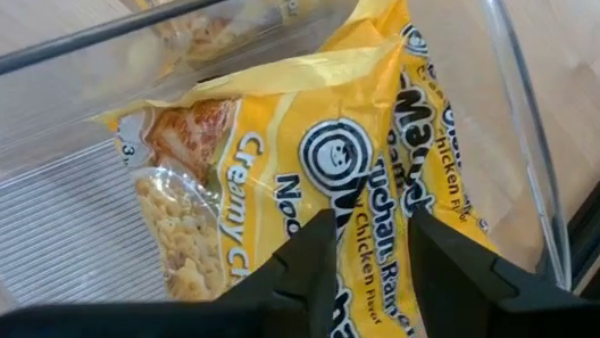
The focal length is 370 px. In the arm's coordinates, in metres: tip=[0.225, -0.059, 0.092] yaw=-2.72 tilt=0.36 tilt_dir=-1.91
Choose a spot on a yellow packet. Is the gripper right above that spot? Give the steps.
Yellow packet: at (322, 157)
Spot straight below the gripper: (366, 220)
Error right in the picture ≈ -0.016 m
Error up in the picture ≈ 0.021 m
Picture right, in the arm's axes = (cos(yaw), sin(yaw)) = (cos(-2.72), sin(-2.72)) = (-0.912, -0.409)
Picture up, in the arm's axes = (-sin(yaw), cos(yaw)) = (0.409, -0.912)
Move = error right · picture right + error up · picture up = -0.016 · (-0.912, -0.409) + 0.021 · (0.409, -0.912) = (0.023, -0.013) m
Goal = tip + move = (0.225, -0.059) + (0.023, -0.013) = (0.248, -0.072) m
Length of the move = √(0.023² + (-0.013)²) = 0.026 m
Lined up (within 0.02 m)? 0.026 ≥ 0.02, so no
